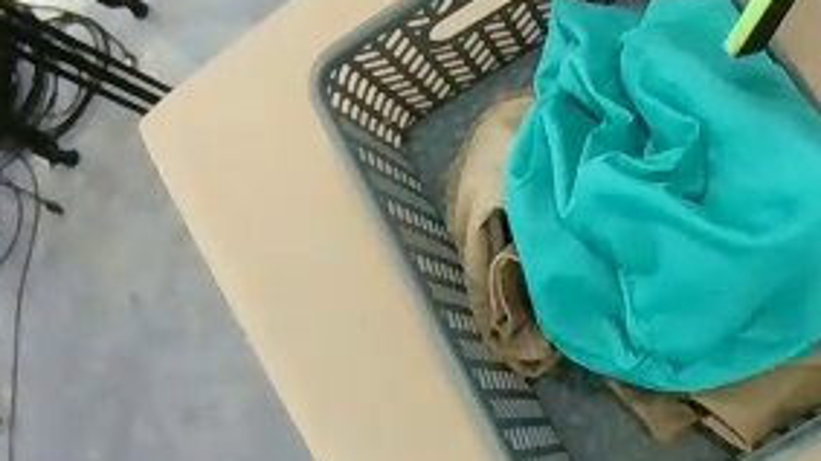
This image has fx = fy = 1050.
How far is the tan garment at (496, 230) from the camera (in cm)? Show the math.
True span ≈ 14.1 cm
Edges: (484, 110), (511, 366)
Span in the image = √((511 - 484)² + (366 - 110)²) = 257 px
Depth = focal length · true span / span in the image = 1050 · 14.1 / 257 = 57.6 cm
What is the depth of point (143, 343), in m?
1.695
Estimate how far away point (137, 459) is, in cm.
167.7
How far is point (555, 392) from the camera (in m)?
0.630
